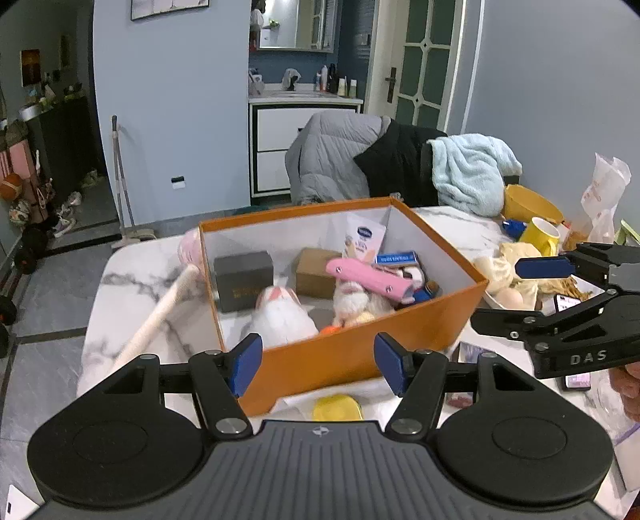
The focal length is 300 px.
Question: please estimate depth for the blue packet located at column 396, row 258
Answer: I'd estimate 41.6 cm.

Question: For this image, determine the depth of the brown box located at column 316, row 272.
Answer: About 40.5 cm.

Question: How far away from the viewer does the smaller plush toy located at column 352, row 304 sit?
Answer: I'd say 32.0 cm.

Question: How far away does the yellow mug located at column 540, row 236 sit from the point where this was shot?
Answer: Somewhere near 50.2 cm.

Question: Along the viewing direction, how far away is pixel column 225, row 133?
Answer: 161.2 cm or so.

